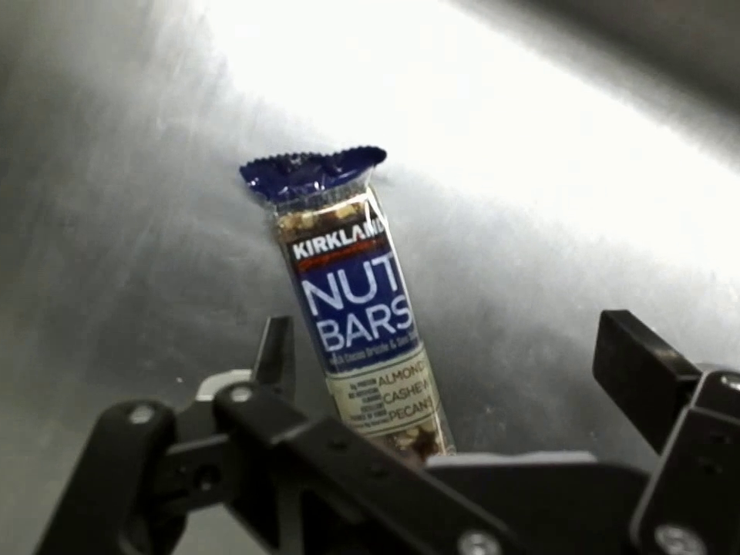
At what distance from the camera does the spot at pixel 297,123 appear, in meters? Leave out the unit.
0.186
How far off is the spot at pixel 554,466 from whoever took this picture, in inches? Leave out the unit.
3.7
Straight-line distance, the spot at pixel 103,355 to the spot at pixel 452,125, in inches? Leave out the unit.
5.6
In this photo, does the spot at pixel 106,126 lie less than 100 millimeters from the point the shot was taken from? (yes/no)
No
